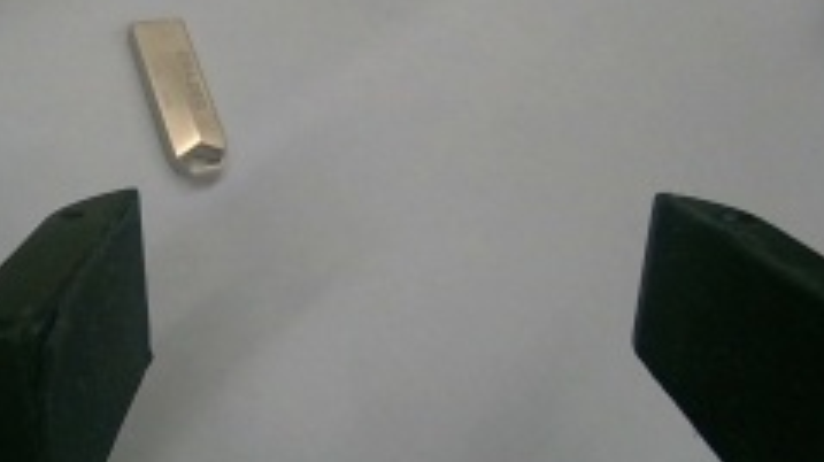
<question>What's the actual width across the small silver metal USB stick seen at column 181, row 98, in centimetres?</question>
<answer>Approximately 1.3 centimetres</answer>
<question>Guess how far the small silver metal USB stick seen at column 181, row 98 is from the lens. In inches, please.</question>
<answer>Approximately 6.4 inches</answer>
